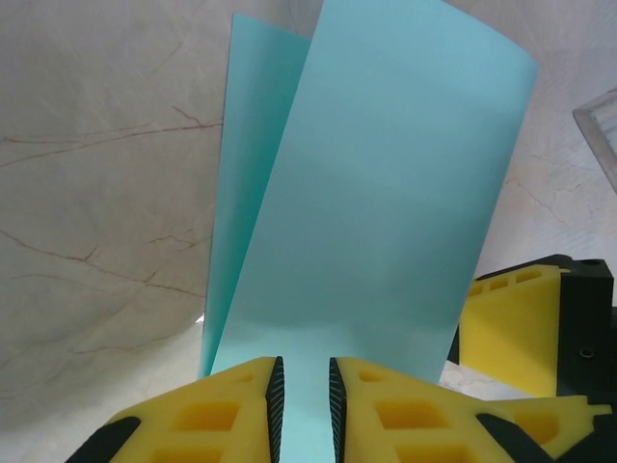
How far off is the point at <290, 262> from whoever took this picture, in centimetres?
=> Around 10.8 centimetres.
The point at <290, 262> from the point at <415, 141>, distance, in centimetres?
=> Around 4.9 centimetres.
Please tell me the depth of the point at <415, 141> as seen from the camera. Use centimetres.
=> Around 10.6 centimetres.
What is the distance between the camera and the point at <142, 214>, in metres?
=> Around 0.086 metres.
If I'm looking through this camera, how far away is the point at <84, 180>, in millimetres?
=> Around 78 millimetres.
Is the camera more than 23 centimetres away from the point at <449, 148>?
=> No.
